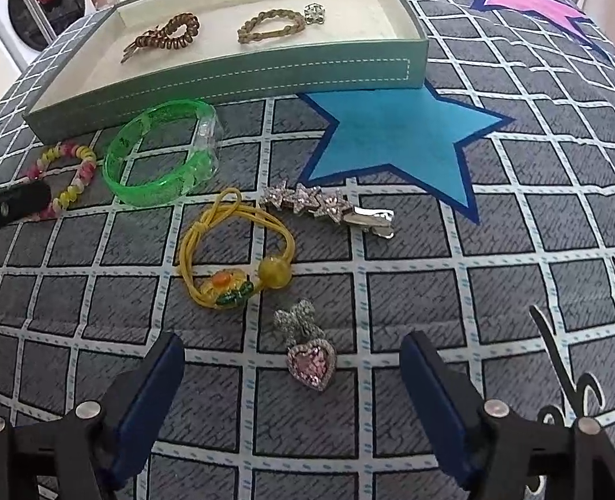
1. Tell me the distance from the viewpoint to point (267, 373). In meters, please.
The distance from the camera to point (267, 373) is 0.126 m.
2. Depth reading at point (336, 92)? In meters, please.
The range from the camera to point (336, 92) is 0.201 m.
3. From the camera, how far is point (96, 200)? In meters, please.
In camera coordinates, point (96, 200) has a depth of 0.180 m.
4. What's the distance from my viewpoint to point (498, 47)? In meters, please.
The picture puts point (498, 47) at a depth of 0.220 m.
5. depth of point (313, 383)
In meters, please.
The estimated depth of point (313, 383) from the camera is 0.122 m.
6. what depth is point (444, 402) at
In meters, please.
The camera sees point (444, 402) at a depth of 0.077 m.
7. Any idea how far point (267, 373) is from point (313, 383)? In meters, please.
The straight-line distance between point (267, 373) and point (313, 383) is 0.018 m.
